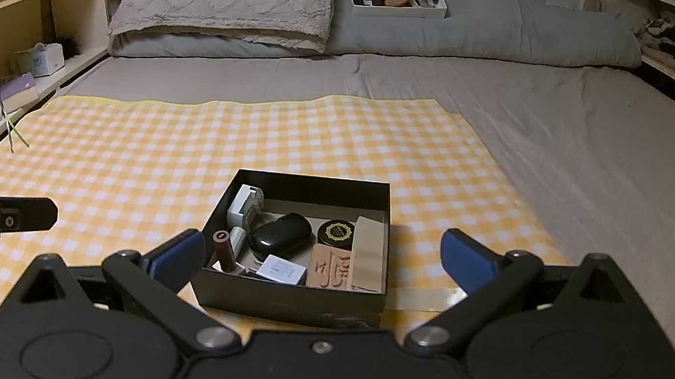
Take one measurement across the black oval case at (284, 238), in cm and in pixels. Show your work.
Actual size ≈ 7.6 cm
Opposite edges: (253, 252), (311, 226)
Apparent size = sqrt((311 - 253)^2 + (252 - 226)^2) = 64 px
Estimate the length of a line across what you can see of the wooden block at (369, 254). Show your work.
Actual size ≈ 3.8 cm
Opposite edges: (351, 252), (384, 256)
Apparent size = sqrt((384 - 351)^2 + (256 - 252)^2) = 33 px
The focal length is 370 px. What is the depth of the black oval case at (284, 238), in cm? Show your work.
Depth = focal length * actual size / apparent size = 370 * 7.6 / 64 = 43.9 cm
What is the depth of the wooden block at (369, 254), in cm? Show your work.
Depth = focal length * actual size / apparent size = 370 * 3.8 / 33 = 42.6 cm
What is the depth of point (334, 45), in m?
1.085
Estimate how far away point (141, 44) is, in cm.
101.1
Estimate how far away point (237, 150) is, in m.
0.633
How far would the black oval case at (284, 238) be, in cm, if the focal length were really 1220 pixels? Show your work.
Depth = focal length * actual size / apparent size = 1220 * 7.6 / 64 = 144.9 cm
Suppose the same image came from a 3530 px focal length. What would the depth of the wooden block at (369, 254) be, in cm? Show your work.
Depth = focal length * actual size / apparent size = 3530 * 3.8 / 33 = 406.5 cm
